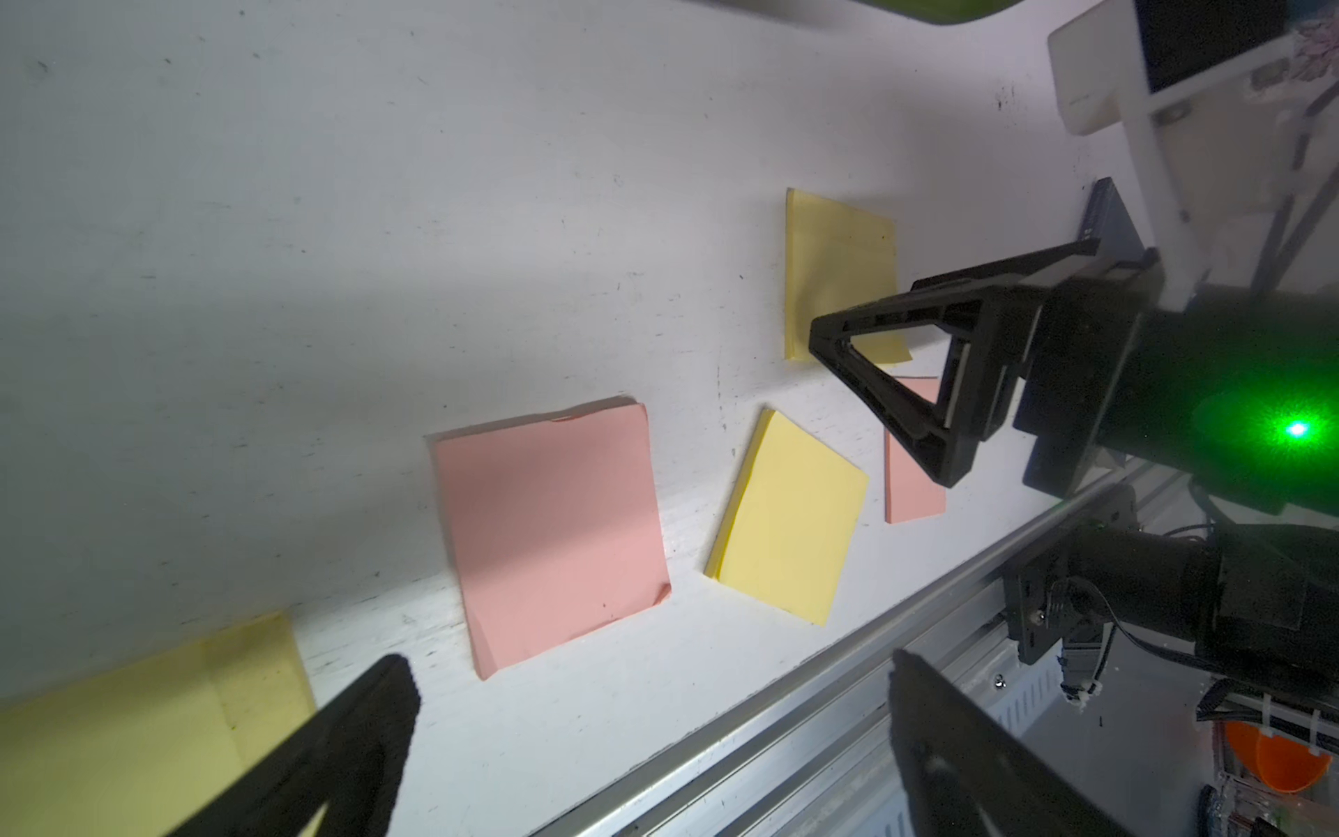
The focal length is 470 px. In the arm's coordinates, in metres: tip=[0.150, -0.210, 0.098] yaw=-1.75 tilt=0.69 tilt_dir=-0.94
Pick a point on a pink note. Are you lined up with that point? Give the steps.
Pink note: at (554, 532)
Spot straight below the gripper: (547, 564)
Gap right in the image ≈ 0.002 m
Gap up in the image ≈ 0.011 m
Image right, in the arm's axes = (cos(yaw), sin(yaw)) = (cos(-1.75), sin(-1.75)) = (-0.178, -0.984)
Image up, in the arm's axes = (-sin(yaw), cos(yaw)) = (0.984, -0.178)
Move = gap right × image right + gap up × image up = 0.002 × (-0.178, -0.984) + 0.011 × (0.984, -0.178) = (0.010, -0.004) m
Target = tip + move = (0.150, -0.210) + (0.010, -0.004) = (0.160, -0.214) m
Distance to move = √(0.010² + (-0.004)²) = 0.011 m
Lined up (within 0.02 m)? 0.011 < 0.02, so yes
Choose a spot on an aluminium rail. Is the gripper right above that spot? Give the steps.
Aluminium rail: at (832, 690)
Spot straight below the gripper: (547, 564)
Gap right in the image ≈ 0.153 m
Gap up in the image ≈ -0.085 m
Image right, in the arm's axes = (cos(yaw), sin(yaw)) = (cos(-1.75), sin(-1.75)) = (-0.178, -0.984)
Image up, in the arm's axes = (-sin(yaw), cos(yaw)) = (0.984, -0.178)
Move = gap right × image right + gap up × image up = 0.153 × (-0.178, -0.984) + (-0.085) × (0.984, -0.178) = (-0.111, -0.135) m
Target = tip + move = (0.150, -0.210) + (-0.111, -0.135) = (0.039, -0.345) m
Distance to move = √((-0.111)² + (-0.135)²) = 0.175 m
Lined up (within 0.02 m)? 0.175 ≥ 0.02, so no
